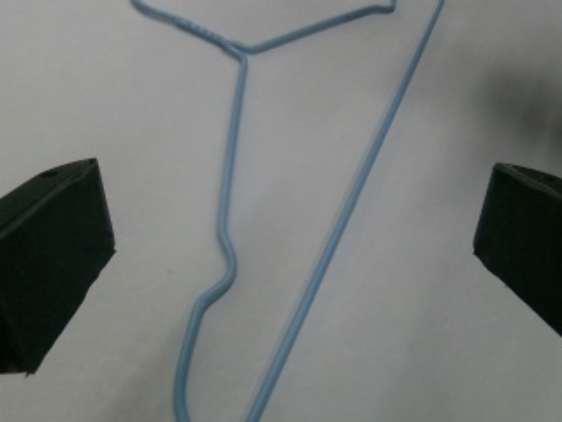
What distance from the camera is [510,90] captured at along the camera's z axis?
0.293m

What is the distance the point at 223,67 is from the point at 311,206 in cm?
11.0

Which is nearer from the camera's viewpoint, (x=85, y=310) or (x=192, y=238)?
(x=85, y=310)

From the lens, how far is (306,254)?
0.182m

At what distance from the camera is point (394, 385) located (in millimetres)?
158

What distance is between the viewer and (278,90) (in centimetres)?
23.8

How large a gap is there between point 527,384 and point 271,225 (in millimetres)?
135

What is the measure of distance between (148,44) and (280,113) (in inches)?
3.71

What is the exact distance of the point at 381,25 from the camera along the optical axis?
30.3cm

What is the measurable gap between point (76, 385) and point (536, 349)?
200 mm

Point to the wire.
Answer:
(269, 264)

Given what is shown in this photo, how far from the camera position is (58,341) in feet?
0.458

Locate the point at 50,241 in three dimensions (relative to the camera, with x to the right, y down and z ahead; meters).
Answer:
(-0.042, 0.006, 0.068)

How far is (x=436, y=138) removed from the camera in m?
0.246

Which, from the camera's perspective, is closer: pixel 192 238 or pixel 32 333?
pixel 32 333

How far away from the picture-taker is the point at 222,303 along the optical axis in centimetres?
16.1

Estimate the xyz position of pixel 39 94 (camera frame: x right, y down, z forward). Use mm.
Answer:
(-128, -62, 198)

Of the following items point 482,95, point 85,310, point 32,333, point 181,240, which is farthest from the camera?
point 482,95
